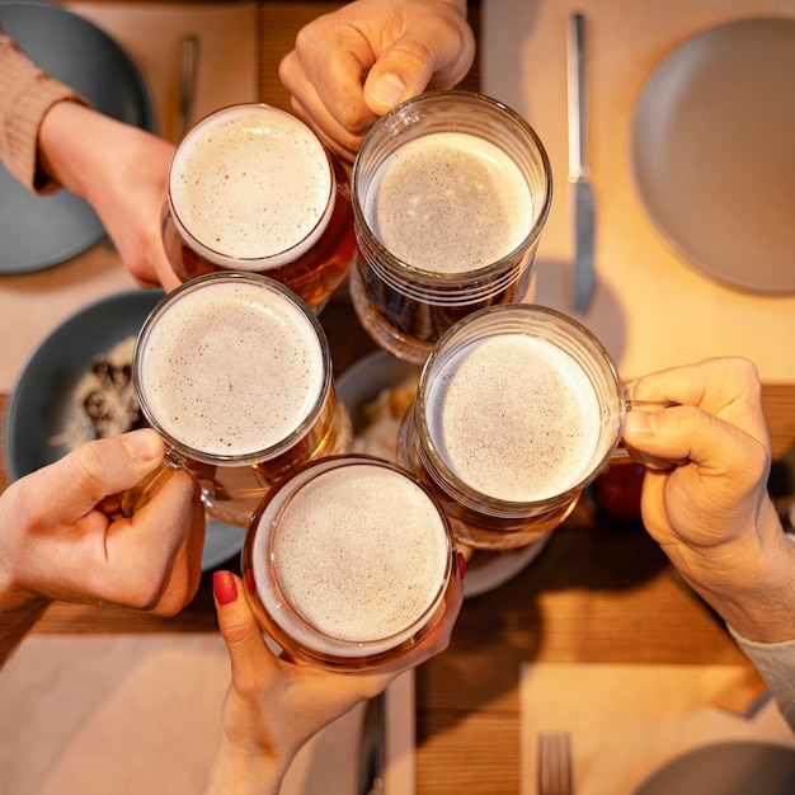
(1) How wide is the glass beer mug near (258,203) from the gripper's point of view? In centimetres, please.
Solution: From the image, the width of the glass beer mug near (258,203) is estimated at 9.6cm.
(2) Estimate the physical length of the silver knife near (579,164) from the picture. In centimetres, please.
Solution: Taking its longest dimension, the silver knife near (579,164) measures about 19.3cm.
